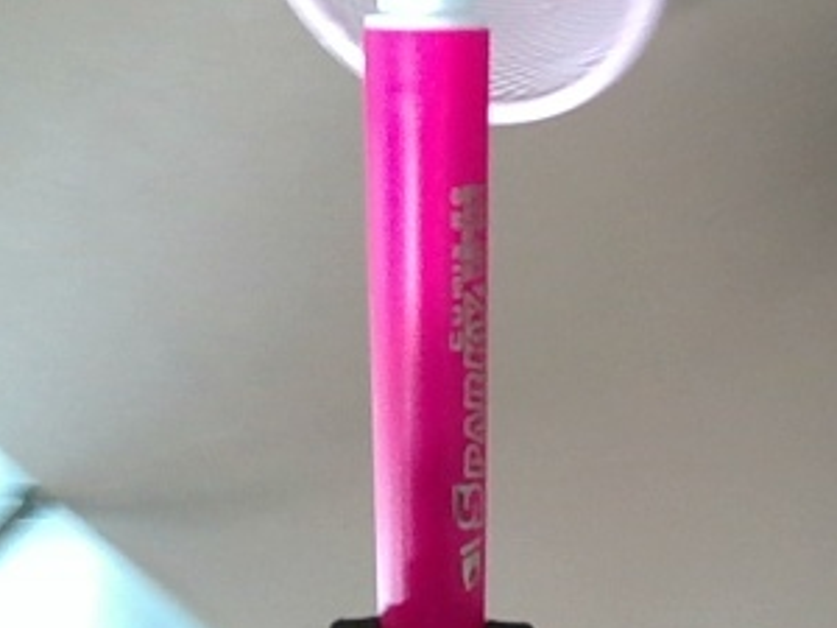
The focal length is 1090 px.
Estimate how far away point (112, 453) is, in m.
0.655
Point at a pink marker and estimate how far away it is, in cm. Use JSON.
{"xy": [422, 40], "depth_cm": 11.6}
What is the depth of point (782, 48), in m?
0.288
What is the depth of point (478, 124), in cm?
12.3
